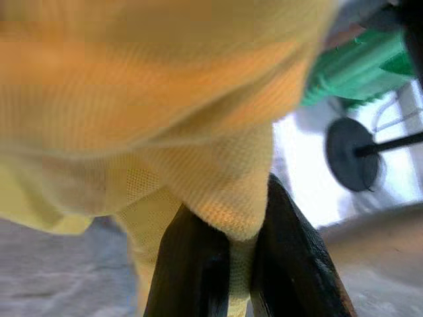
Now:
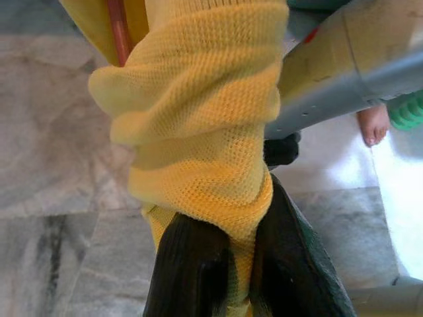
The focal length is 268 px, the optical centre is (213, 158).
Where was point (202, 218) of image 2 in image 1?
moved
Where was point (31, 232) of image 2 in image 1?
out of view
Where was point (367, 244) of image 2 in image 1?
hidden
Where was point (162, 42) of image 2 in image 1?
moved
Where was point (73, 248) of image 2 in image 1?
out of view
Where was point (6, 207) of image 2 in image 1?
out of view
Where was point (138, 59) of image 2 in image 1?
moved
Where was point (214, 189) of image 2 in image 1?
moved
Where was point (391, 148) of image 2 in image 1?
[294, 122]
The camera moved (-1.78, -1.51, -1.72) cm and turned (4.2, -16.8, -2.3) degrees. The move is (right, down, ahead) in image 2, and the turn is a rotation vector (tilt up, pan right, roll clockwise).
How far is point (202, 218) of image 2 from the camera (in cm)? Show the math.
In image 1: it moved, so can't triangulate
Depth by eye ≈ 6.2 cm
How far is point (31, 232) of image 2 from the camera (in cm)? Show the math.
In image 1: out of view, so can't triangulate
Depth by eye ≈ 63.8 cm
